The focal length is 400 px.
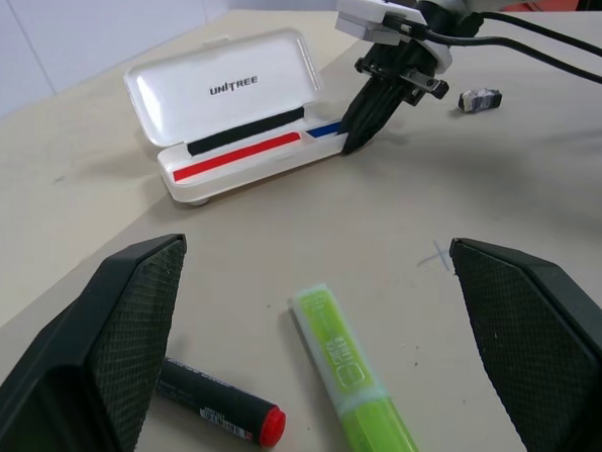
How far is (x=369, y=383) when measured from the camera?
0.182 m

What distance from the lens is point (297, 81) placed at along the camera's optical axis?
0.424 m

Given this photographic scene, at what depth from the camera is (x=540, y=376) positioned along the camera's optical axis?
6.9 cm

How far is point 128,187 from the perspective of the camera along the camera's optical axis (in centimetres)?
38.4

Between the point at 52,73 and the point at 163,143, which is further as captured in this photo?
the point at 52,73

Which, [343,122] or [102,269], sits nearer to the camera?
[102,269]

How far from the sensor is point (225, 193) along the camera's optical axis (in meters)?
0.345

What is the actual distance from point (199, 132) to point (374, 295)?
258 millimetres

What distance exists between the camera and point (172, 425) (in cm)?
18.9

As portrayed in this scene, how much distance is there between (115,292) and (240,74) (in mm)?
373

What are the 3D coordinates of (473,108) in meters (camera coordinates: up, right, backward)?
(0.117, 0.171, -0.397)

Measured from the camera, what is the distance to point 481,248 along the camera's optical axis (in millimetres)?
91

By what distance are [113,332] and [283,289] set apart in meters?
0.188

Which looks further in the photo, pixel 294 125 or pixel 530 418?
pixel 294 125

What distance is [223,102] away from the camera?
40.0 centimetres

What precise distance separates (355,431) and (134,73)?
1.161ft

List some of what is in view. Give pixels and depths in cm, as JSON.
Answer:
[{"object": "highlighter", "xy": [348, 386], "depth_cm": 18.1}, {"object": "marker", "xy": [218, 404], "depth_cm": 18.3}]

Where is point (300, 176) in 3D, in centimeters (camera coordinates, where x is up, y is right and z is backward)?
(4.3, -0.1, -34.6)
